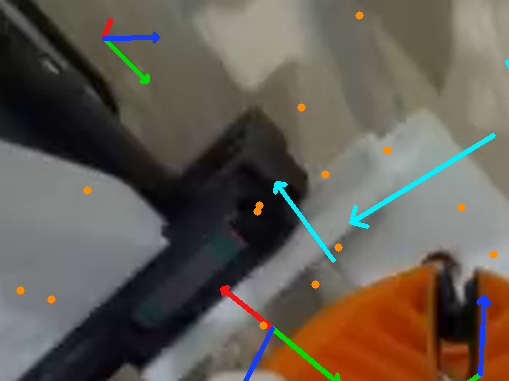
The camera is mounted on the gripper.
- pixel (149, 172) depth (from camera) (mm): 228
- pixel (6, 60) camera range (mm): 216
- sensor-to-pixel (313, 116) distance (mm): 394
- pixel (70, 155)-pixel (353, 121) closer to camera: pixel (70, 155)
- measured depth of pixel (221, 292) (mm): 207
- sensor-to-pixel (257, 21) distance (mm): 387
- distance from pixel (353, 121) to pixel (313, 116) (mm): 17
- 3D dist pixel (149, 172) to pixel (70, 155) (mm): 19
